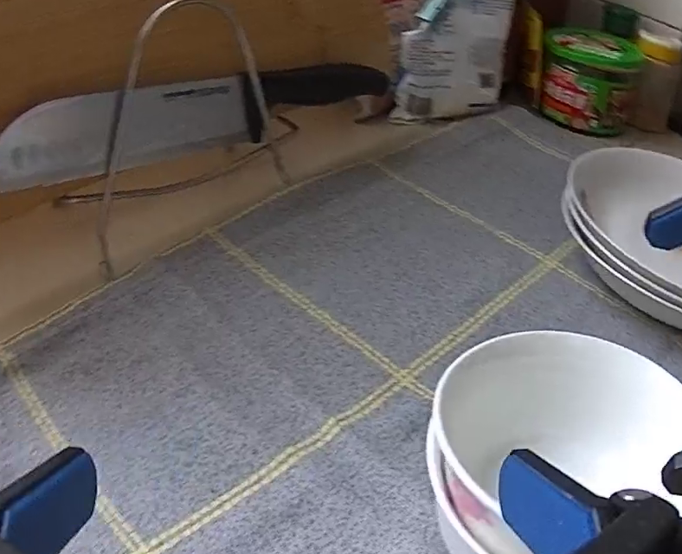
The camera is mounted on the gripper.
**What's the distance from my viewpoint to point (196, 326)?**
33.4 centimeters

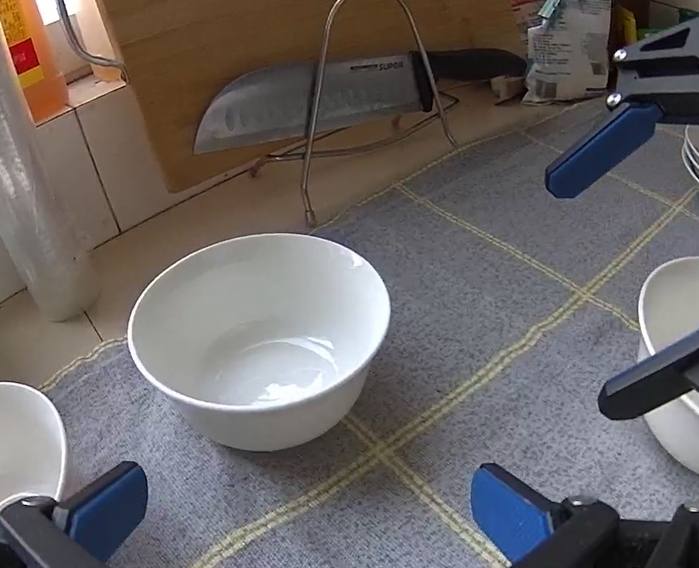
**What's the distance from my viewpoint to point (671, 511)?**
18.0 centimeters

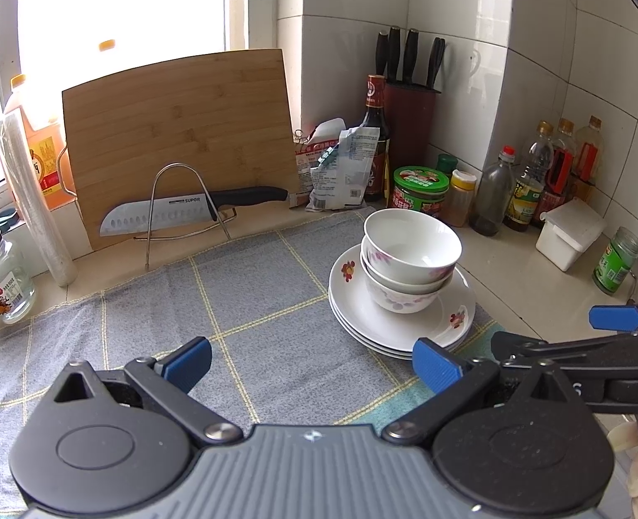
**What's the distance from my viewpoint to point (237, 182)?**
45.7 centimeters

